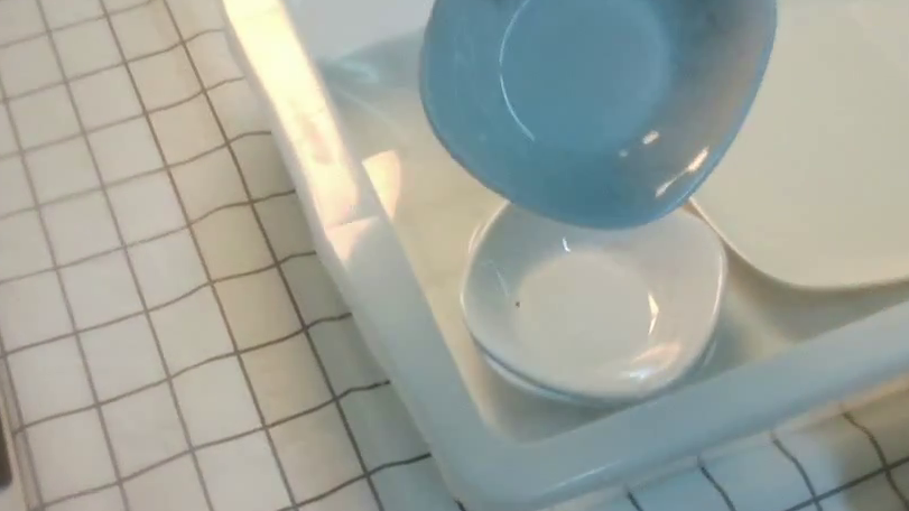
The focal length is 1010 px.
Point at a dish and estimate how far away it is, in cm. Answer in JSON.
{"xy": [592, 68], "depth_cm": 43.6}
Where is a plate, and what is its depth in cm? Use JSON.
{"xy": [896, 172], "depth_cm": 56.8}
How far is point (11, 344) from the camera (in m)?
0.553
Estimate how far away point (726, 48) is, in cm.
41.9
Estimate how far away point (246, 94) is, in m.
0.628
